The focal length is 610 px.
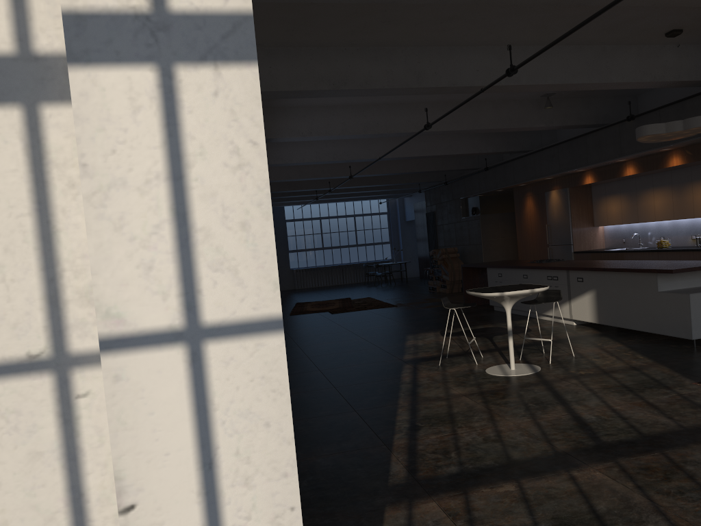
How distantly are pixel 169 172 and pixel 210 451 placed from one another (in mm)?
641

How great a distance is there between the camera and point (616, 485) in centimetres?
365

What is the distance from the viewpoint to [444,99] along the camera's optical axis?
10.5 meters

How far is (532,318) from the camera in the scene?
35.8ft

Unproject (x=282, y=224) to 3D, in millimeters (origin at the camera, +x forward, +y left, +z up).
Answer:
(25878, 4012, 2217)

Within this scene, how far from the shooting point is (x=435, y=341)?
30.9 ft

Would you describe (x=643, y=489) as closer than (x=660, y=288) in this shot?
Yes

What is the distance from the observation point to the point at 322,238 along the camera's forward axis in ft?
86.7

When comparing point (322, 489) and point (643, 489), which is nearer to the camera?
point (643, 489)

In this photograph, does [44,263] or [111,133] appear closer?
[111,133]

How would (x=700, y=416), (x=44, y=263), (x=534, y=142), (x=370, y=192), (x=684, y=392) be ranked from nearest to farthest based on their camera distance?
1. (x=44, y=263)
2. (x=700, y=416)
3. (x=684, y=392)
4. (x=534, y=142)
5. (x=370, y=192)

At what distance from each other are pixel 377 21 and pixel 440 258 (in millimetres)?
11540

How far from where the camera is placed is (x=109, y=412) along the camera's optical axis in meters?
1.34

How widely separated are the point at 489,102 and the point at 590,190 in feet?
12.5

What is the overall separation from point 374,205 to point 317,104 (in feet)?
55.8

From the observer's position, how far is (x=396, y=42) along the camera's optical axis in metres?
7.29

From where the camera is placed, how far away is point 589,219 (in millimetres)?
13306

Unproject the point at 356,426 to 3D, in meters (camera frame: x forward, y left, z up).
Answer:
(5.34, 0.17, -1.32)

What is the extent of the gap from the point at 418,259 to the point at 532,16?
1876 cm

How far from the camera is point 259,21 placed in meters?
6.24

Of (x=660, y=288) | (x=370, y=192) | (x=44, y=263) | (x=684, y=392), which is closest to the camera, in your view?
(x=44, y=263)

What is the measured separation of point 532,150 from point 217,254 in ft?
45.5

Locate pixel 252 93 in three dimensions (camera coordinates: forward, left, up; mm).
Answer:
(1396, 284, 421)
